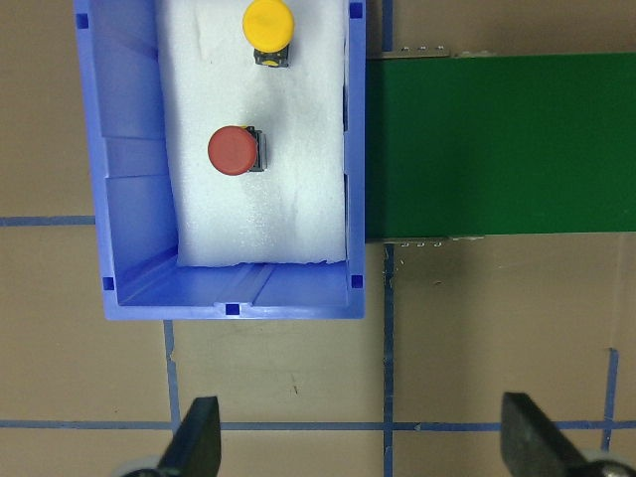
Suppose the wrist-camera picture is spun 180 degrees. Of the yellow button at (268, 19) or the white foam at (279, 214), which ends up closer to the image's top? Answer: The white foam.
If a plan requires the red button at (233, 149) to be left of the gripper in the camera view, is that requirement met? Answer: Yes.
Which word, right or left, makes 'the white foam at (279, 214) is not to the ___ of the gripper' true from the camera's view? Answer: Right.
